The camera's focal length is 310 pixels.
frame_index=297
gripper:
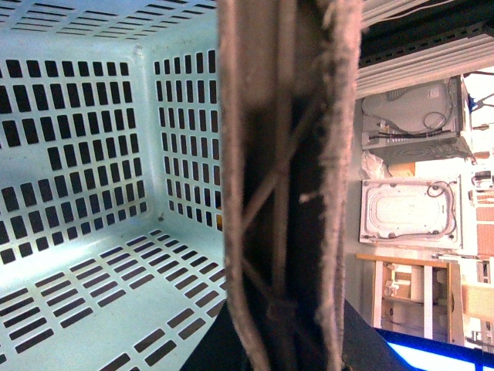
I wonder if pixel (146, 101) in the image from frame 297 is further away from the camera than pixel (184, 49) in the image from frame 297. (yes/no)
yes
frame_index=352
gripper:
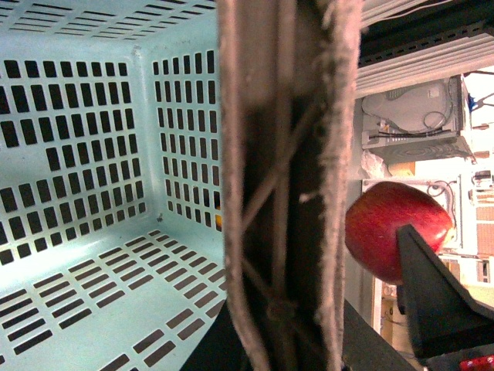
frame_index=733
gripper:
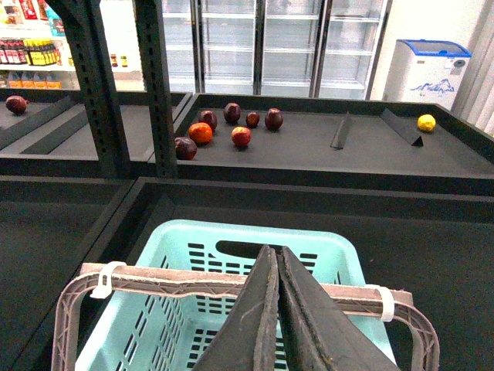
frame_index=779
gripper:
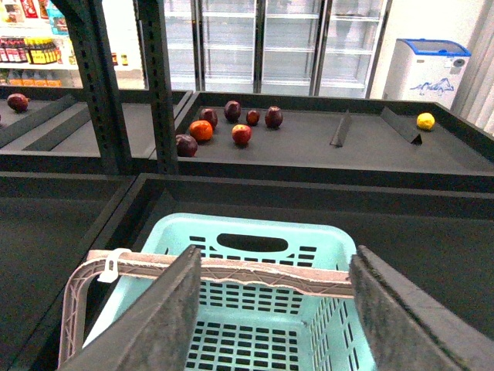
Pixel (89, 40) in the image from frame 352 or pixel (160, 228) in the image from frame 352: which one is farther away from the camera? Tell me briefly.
Farther: pixel (160, 228) in the image from frame 352
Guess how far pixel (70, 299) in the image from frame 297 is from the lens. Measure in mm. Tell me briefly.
Estimated at 266mm.
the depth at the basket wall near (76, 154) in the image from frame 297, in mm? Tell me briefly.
I'd say 289mm.
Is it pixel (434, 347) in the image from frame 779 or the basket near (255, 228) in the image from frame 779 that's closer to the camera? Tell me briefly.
Pixel (434, 347) in the image from frame 779 is closer.
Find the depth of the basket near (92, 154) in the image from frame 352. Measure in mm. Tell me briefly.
294mm.
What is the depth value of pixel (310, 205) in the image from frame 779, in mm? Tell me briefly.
Pixel (310, 205) in the image from frame 779 sits about 817mm away.
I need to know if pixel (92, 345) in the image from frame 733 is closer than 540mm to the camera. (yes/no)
yes
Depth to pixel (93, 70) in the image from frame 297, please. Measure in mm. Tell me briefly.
Somewhere near 282mm.
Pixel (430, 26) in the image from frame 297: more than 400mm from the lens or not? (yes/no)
yes
